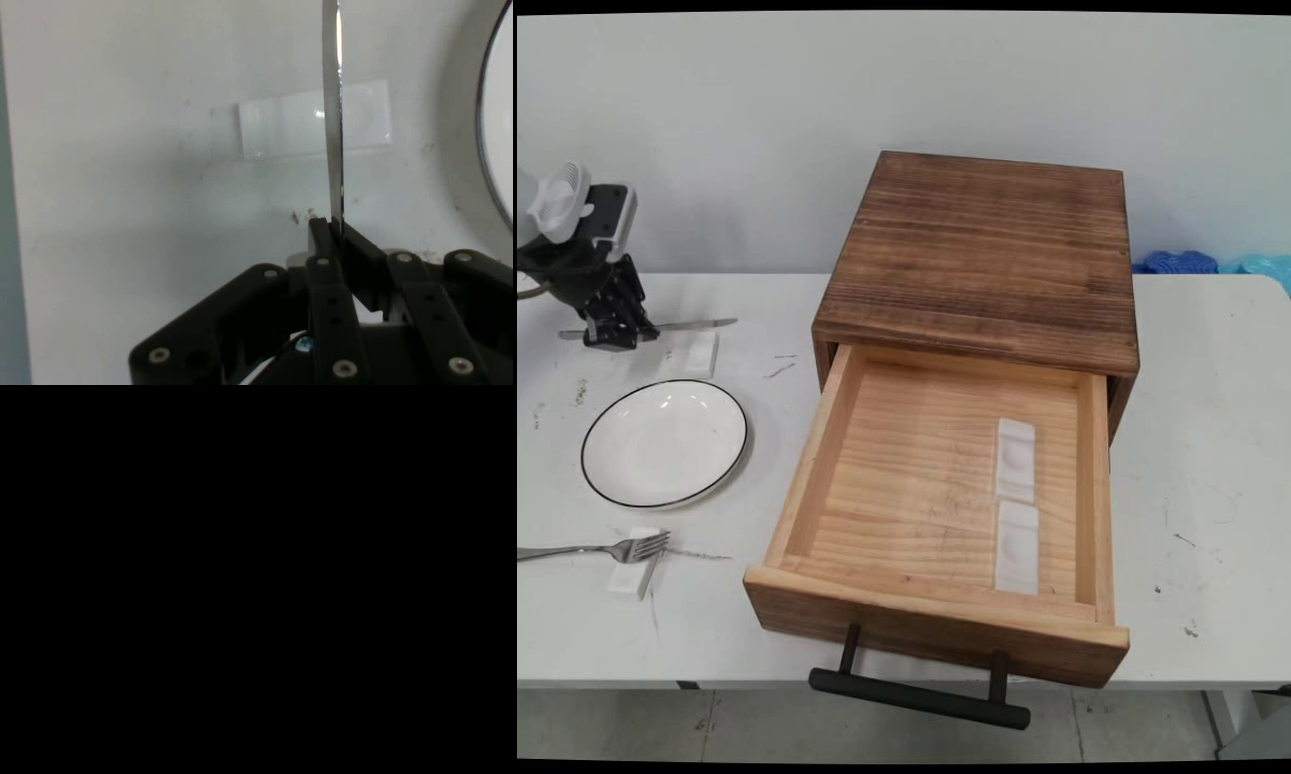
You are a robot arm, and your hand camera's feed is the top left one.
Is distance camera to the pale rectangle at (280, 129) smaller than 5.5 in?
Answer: No
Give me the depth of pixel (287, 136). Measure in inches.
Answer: ~9.3 in
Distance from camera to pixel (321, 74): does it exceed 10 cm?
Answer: Yes
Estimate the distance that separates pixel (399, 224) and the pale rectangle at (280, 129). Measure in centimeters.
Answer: ~7.3 cm
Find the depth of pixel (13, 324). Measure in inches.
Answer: ~13.3 in
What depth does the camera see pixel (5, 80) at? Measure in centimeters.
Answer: ~27.8 cm
